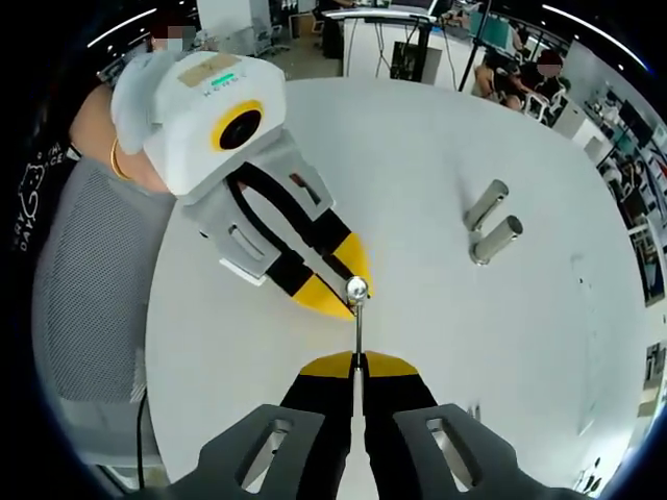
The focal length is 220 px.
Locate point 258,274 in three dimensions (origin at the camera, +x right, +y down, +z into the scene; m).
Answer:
(-0.050, 0.011, 0.119)

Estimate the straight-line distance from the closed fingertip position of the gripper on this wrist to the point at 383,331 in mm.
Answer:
54

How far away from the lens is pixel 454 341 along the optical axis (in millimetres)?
169

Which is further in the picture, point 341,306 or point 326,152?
point 326,152

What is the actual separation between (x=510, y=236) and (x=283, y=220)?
0.212m

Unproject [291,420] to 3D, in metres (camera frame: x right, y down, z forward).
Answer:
(-0.017, 0.049, 0.051)

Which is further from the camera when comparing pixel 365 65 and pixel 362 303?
pixel 365 65

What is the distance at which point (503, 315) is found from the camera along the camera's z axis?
177 mm

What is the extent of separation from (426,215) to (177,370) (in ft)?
0.998

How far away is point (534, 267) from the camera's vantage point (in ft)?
0.652

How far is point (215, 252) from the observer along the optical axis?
19.9 cm

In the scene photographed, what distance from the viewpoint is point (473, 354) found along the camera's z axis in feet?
0.535

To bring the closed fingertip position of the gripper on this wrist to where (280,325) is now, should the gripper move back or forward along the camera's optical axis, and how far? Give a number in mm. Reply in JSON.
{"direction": "forward", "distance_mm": 48}

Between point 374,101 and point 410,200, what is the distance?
9.04 inches

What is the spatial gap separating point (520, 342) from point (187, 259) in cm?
36.5

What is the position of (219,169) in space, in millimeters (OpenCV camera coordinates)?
(-62, -42, 89)

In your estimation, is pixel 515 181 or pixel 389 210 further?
pixel 515 181

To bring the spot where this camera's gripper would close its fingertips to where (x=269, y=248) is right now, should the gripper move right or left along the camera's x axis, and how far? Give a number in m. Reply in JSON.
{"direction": "left", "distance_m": 0.049}

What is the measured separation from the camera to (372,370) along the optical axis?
0.086 meters

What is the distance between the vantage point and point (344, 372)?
8.4 cm

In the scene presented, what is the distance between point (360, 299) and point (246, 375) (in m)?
0.125

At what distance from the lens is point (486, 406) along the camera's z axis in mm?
140

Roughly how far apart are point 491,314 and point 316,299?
16.9cm

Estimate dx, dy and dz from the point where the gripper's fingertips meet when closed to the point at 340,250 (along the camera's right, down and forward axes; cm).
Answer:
(-0.9, -6.4, 1.6)

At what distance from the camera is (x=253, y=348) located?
164 mm

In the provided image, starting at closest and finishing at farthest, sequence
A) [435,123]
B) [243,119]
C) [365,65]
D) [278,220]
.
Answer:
[243,119]
[278,220]
[435,123]
[365,65]

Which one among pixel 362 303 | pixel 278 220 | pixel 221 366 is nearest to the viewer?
pixel 362 303
